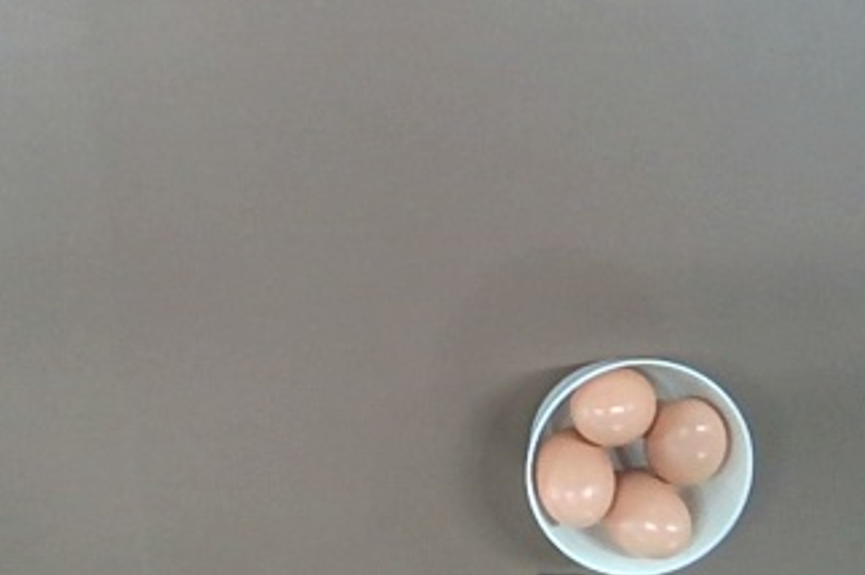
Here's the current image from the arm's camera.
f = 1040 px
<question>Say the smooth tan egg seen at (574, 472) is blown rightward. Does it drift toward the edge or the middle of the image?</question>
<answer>the edge</answer>
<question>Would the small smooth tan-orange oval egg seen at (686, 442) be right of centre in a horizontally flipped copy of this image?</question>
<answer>no</answer>
